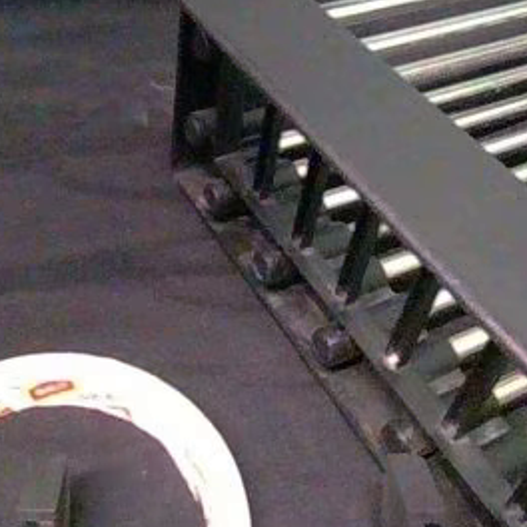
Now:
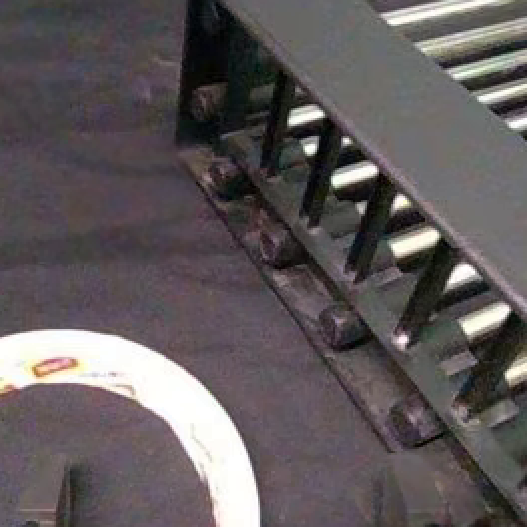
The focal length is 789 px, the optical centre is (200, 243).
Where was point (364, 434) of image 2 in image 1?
[356, 452]
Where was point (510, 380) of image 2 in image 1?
[499, 397]
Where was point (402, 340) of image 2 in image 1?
[392, 359]
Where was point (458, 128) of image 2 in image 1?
[437, 157]
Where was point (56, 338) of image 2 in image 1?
[54, 360]
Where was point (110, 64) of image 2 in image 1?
[108, 89]
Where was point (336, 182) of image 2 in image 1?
[328, 203]
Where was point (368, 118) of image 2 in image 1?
[349, 146]
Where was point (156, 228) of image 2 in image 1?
[152, 251]
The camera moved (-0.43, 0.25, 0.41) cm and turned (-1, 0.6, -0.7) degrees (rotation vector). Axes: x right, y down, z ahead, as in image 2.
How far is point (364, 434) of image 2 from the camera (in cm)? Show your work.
In image 1: (356, 452)
Lens distortion: small
With the camera's turn undone = (356, 452) rotated by (1, -0.6, 0.7) degrees = (344, 439)
Parallax in x = 344 − 364 = -20 px
Pixels from centre = 344 − 200 = 144 px
Depth = (focal length × move right − pixels from centre × move ahead) / parallax = (789 × (-0.43) − 144 × 0.41) / (-20) = (-339.27 − 59.04) / (-20) = -398.31 / (-20) = 19.9 cm
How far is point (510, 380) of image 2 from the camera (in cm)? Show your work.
In image 1: (499, 397)
Lens distortion: small
With the camera's turn undone = (499, 397) rotated by (1, -0.6, 0.7) degrees = (487, 386)
Parallax in x = 487 − 510 = -23 px
Pixels from centre = 487 − 200 = 287 px
Depth = (focal length × move right − pixels from centre × move ahead) / parallax = (789 × (-0.43) − 287 × 0.41) / (-23) = (-339.27 − 117.67) / (-23) = -456.94 / (-23) = 19.9 cm
